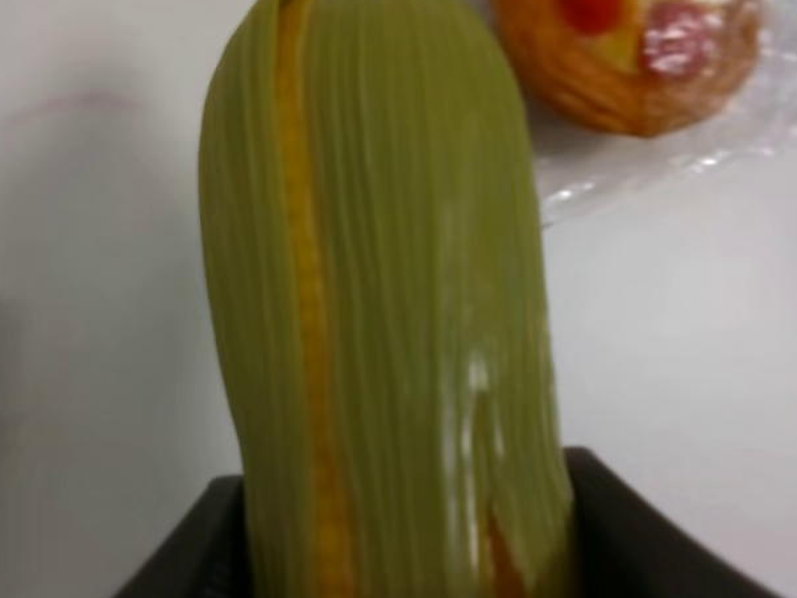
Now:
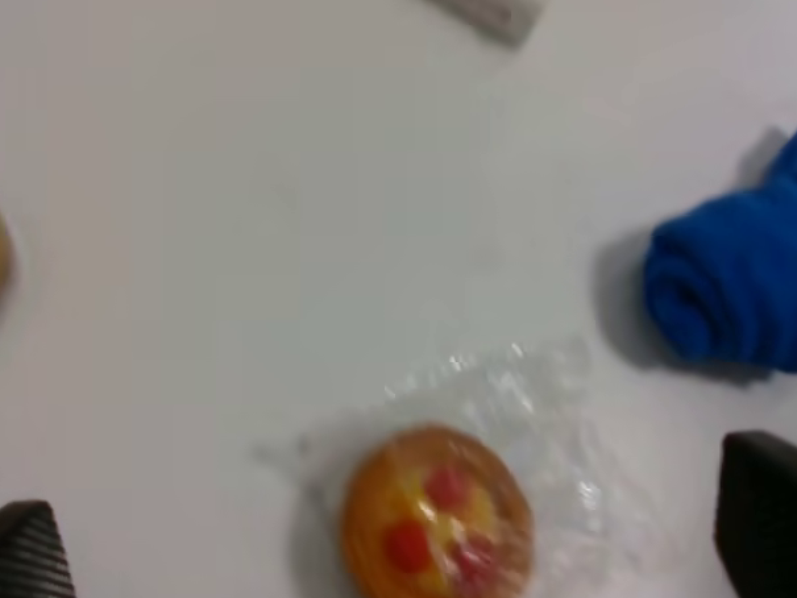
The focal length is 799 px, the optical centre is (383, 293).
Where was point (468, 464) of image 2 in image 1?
out of view
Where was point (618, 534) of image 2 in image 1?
out of view
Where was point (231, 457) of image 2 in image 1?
out of view
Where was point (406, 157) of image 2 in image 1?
out of view
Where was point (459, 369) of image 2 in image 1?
out of view
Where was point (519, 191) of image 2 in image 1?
out of view
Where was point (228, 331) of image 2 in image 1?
out of view
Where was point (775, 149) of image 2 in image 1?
out of view
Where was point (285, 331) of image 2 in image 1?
out of view
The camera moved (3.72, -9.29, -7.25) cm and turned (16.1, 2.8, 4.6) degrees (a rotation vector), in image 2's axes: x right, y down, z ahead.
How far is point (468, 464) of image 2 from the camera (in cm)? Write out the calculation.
Match in image 1: out of view, so can't triangulate
Estimated depth ~ 29.5 cm
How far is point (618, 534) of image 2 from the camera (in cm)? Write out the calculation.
Match in image 1: out of view, so can't triangulate
Estimated depth ~ 33.6 cm
